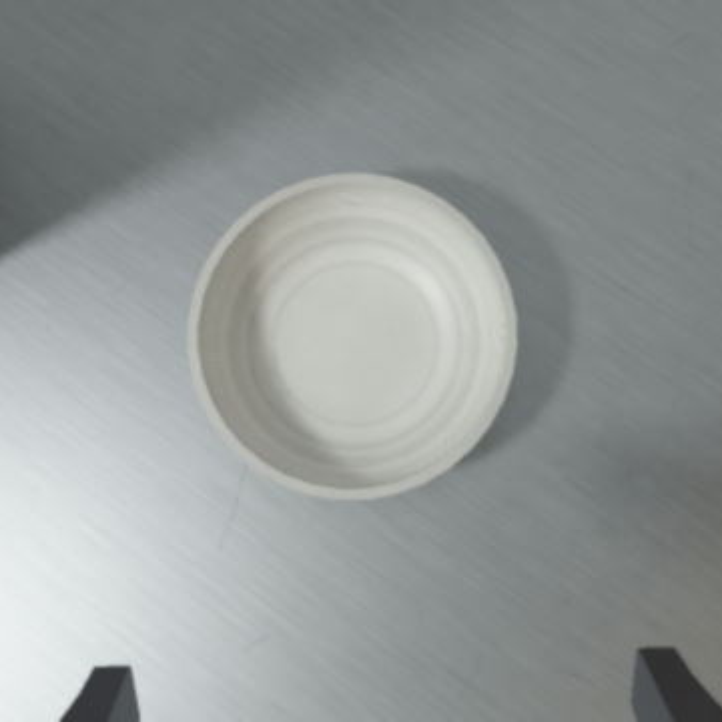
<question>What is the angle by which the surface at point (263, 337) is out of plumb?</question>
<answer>~68 deg</answer>
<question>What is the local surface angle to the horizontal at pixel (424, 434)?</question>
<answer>~43 deg</answer>
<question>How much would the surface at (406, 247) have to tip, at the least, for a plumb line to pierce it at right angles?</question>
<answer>~38 deg</answer>
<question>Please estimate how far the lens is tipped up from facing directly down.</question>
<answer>~7 deg</answer>
